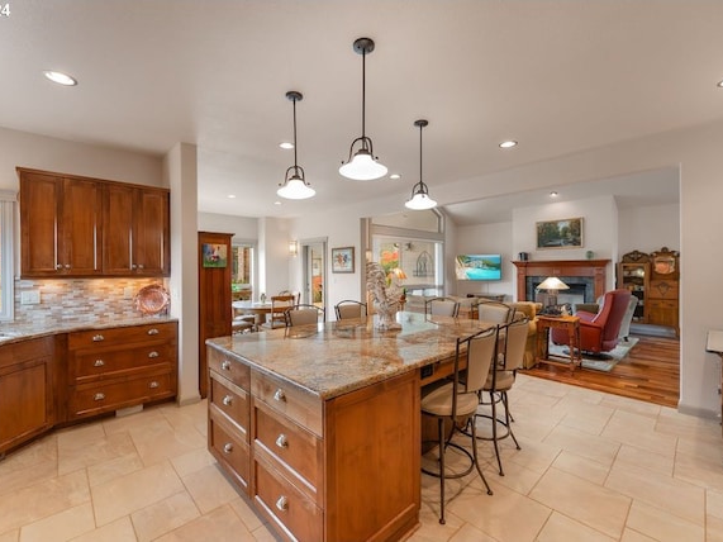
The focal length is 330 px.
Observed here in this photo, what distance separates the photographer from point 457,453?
8.34 ft

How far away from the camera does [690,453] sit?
251 cm

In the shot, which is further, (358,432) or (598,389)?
(598,389)

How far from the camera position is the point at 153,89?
7.75ft

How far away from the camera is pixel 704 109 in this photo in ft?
9.12

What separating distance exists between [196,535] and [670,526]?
8.29 feet

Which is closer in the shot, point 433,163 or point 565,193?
point 433,163

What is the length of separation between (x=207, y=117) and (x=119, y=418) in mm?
2886

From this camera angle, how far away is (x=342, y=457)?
1.42 metres

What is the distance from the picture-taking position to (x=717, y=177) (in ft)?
9.94

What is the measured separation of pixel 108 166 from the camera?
3.44 metres

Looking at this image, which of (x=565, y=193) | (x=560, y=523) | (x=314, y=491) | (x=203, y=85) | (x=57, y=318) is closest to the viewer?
(x=314, y=491)

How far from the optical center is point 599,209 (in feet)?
22.6

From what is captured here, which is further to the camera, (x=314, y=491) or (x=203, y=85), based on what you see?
(x=203, y=85)

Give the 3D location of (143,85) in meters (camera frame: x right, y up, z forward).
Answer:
(-1.52, 1.29, 2.31)

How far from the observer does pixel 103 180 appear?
10.4 feet

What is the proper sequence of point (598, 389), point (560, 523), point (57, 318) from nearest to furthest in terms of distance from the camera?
point (560, 523), point (57, 318), point (598, 389)

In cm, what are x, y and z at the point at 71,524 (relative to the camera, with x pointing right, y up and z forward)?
(-159, -139, 180)

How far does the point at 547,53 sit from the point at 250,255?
24.4ft

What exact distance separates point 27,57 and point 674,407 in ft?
19.2

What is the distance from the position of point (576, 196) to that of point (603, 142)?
4143 millimetres

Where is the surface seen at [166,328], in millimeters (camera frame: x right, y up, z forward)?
(-1969, -581, 3331)

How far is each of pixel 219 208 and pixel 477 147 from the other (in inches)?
212
